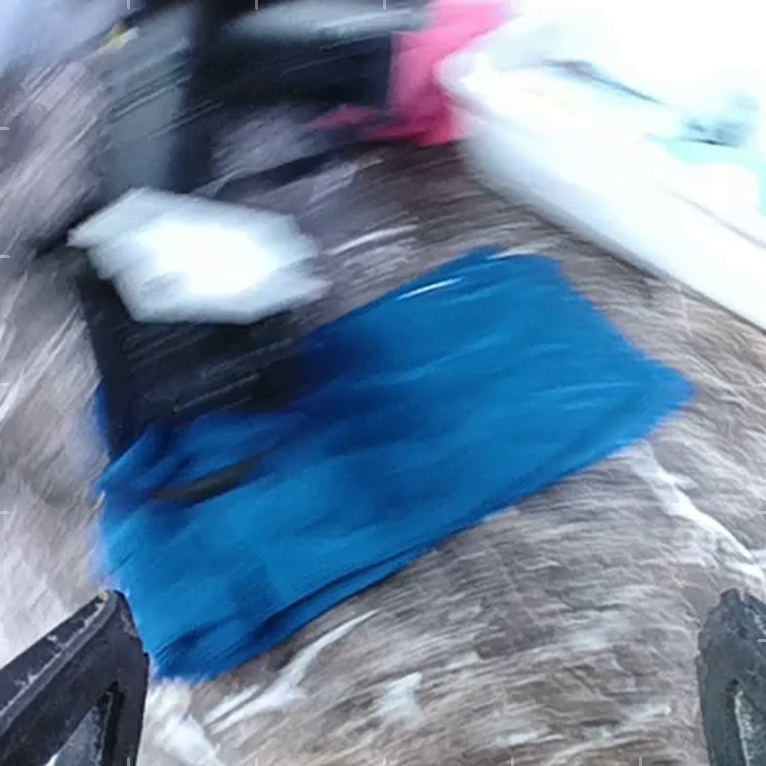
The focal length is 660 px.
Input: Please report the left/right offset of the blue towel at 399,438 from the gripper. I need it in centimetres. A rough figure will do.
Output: left: 1
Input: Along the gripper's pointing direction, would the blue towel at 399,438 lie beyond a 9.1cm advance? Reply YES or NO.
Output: YES
